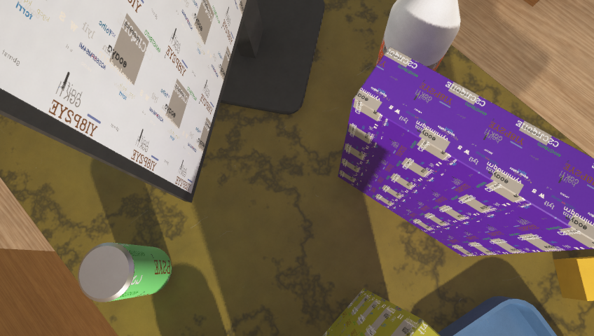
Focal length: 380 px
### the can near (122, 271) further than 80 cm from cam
no

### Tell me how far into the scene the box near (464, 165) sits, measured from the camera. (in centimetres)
28.5

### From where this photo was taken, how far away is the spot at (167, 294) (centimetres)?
54.1

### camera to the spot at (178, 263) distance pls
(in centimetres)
55.1

